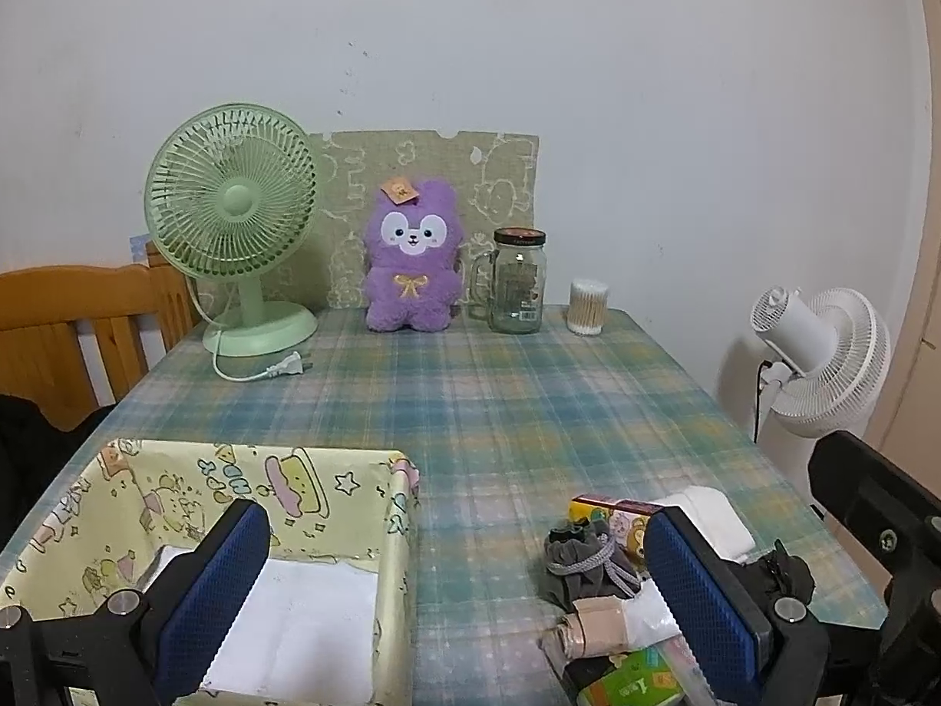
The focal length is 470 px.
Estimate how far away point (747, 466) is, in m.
0.38
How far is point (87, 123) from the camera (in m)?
0.54
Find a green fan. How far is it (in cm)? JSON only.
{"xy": [232, 219], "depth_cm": 46.5}
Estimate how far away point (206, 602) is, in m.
0.07
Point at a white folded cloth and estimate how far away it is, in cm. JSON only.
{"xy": [716, 521], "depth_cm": 29.3}
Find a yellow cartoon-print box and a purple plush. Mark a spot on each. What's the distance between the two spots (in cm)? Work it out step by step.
Yellow cartoon-print box: at (397, 595), depth ≈ 17.0 cm
Purple plush: at (412, 265), depth ≈ 62.7 cm
Difference in the image plane ≈ 23.4 cm
Depth difference = 62.7 − 17.0 = 45.7 cm
Straight-line distance = √(difference in the image plane² + depth difference²) = √(23.4² + 45.7²) = 51.3 cm
